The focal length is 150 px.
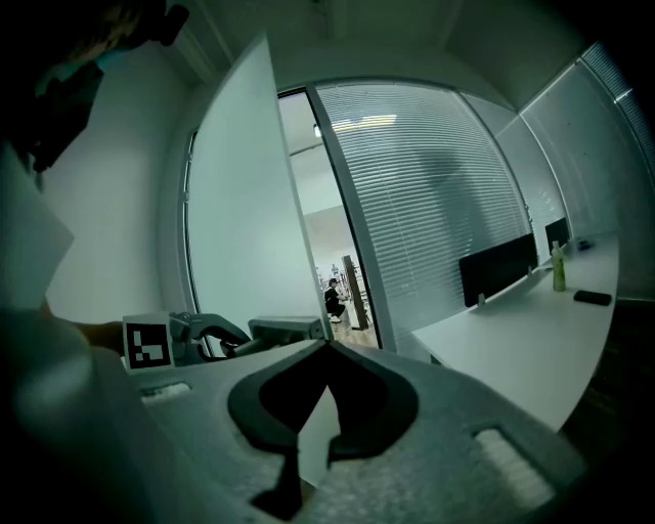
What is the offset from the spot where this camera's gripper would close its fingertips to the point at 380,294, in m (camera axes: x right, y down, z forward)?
(0.218, 0.082, 0.507)

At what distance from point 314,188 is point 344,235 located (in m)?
0.968

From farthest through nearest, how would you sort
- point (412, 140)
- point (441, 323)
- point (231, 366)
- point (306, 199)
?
point (306, 199) → point (412, 140) → point (441, 323) → point (231, 366)

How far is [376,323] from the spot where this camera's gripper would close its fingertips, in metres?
0.598

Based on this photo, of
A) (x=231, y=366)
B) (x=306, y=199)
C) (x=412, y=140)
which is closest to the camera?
(x=231, y=366)

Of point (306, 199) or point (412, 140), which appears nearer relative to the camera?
point (412, 140)

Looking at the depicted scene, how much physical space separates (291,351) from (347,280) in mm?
2589

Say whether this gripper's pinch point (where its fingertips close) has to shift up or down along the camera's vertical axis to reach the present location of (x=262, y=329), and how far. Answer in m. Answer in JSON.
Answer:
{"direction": "down", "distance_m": 0.060}

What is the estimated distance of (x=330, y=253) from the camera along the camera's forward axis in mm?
2712

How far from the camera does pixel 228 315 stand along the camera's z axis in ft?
2.121

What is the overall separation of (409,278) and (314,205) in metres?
2.195

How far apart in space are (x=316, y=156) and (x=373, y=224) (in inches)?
103.35

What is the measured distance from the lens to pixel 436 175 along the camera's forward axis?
634mm

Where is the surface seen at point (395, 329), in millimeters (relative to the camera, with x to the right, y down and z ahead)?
(288, 292, 609)

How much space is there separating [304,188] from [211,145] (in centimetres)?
189.9

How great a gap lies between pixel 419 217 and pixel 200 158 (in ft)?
4.333

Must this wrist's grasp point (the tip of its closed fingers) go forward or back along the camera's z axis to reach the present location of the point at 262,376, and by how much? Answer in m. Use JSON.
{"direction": "back", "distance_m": 0.049}

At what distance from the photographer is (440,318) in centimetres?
59.4

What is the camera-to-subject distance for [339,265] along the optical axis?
8.809 ft

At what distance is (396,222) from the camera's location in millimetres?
633

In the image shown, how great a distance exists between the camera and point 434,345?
451 mm

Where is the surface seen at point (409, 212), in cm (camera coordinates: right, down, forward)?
(36.4, -22.3, 63.3)

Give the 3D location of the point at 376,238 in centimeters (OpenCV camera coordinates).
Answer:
(19.9, -9.6, 63.4)

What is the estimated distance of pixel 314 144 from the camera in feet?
7.962

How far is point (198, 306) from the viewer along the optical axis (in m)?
0.661

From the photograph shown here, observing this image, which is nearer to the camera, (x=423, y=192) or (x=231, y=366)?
(x=231, y=366)
